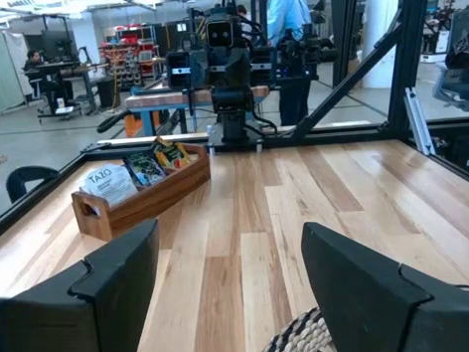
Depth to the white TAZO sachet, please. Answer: 0.457 m
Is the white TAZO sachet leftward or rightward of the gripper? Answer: Left
